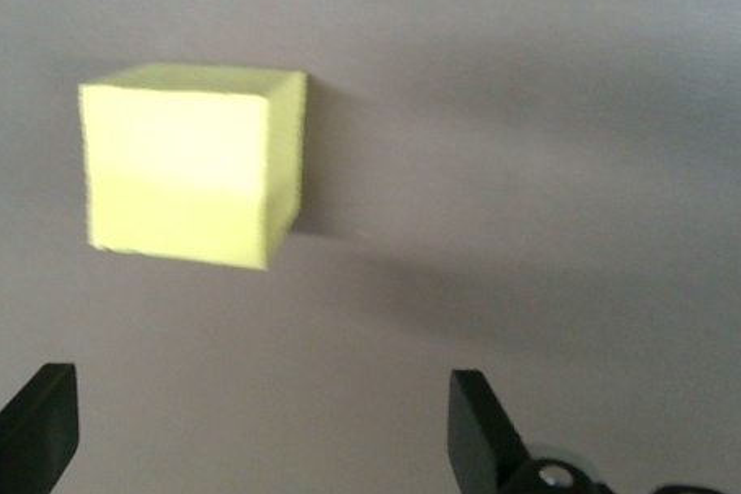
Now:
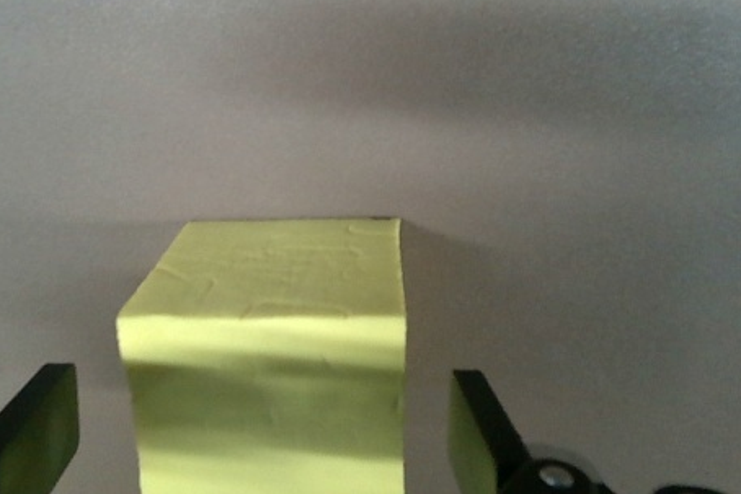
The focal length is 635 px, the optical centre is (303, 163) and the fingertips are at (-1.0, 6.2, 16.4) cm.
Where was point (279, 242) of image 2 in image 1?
[210, 71]
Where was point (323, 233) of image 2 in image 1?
[245, 71]
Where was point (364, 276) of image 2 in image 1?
[255, 84]
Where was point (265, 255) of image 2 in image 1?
[195, 74]
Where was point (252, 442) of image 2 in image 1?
[166, 178]
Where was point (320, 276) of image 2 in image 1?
[225, 83]
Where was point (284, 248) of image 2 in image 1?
[211, 74]
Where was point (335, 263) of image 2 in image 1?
[240, 80]
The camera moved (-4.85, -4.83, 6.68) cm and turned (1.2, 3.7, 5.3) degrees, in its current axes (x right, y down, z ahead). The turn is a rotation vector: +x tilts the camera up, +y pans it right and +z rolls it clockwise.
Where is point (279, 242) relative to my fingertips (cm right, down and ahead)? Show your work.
In image 1: (210, 71)
Lens distortion: small
With the camera's turn undone = (210, 71) rotated by (-1.2, -3.7, -5.3) degrees = (160, 94)
Parallax in y = 94 - 242 = -148 px
Pixels from centre = 94 - 163 = -69 px
Depth = (focal length * move down - pixels from centre * move ahead) / parallax = (635 * (-4.83) - (-69) * 6.68) / (-148) = (-3067.05 - (-460.92)) / (-148) = -2606.13 / (-148) = 17.6 cm
Right of the camera = (x - centre x) * depth / focal length = (279 - 303) * 17.6 / 635 = -0.7 cm
Down from the camera = (y - centre y) * depth / focal length = (242 - 163) * 17.6 / 635 = 2.2 cm
From the fingertips = (right, down, depth) - fingertips = (-0.7, 2.2, 17.6) - (-1.0, 6.2, 16.4) = (0.3, -4.0, 1.2) cm
Between the fingers? no
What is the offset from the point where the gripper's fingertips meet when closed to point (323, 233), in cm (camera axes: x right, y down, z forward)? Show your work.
In image 1: (245, 71)
Lens distortion: small
With the camera's turn undone = (245, 71) rotated by (-1.2, -3.7, -5.3) degrees = (196, 91)
Parallax in y = 91 - 233 = -142 px
Pixels from centre = 91 - 163 = -72 px
Depth = (focal length * move down - pixels from centre * move ahead) / parallax = (635 * (-4.83) - (-72) * 6.68) / (-142) = (-3067.05 - (-480.96)) / (-142) = -2586.09 / (-142) = 18.2 cm
Right of the camera = (x - centre x) * depth / focal length = (323 - 303) * 18.2 / 635 = 0.6 cm
Down from the camera = (y - centre y) * depth / focal length = (233 - 163) * 18.2 / 635 = 2.0 cm
From the fingertips = (right, down, depth) - fingertips = (0.6, 2.0, 18.2) - (-1.0, 6.2, 16.4) = (1.6, -4.2, 1.8) cm
Between the fingers? no
